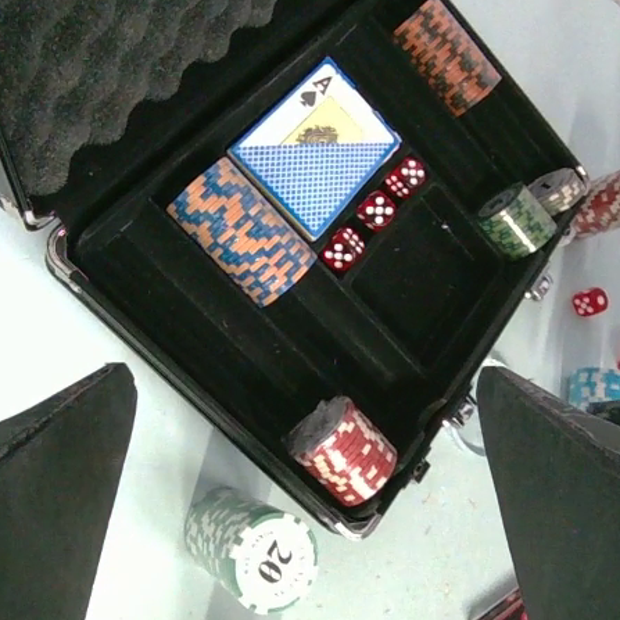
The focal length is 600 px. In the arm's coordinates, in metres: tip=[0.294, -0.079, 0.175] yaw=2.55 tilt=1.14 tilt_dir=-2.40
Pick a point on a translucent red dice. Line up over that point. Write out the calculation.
Translucent red dice: at (341, 251)
Going straight down, the gripper lands at: (152, 404)
Offset right in the picture ≈ 0.093 m
Offset up in the picture ≈ 0.083 m
Picture right, in the arm's axes = (cos(yaw), sin(yaw)) = (cos(2.55), sin(2.55)) = (-0.830, 0.558)
Picture up, in the arm's axes = (-sin(yaw), cos(yaw)) = (-0.558, -0.830)
Move = offset right × picture right + offset up × picture up = 0.093 × (-0.830, 0.558) + 0.083 × (-0.558, -0.830) = (-0.124, -0.017) m
Goal = tip + move = (0.294, -0.079) + (-0.124, -0.017) = (0.170, -0.096) m
Distance to move = √((-0.124)² + (-0.017)²) = 0.125 m
Lined up before the move (within 0.02 m)? 0.125 ≥ 0.02, so no
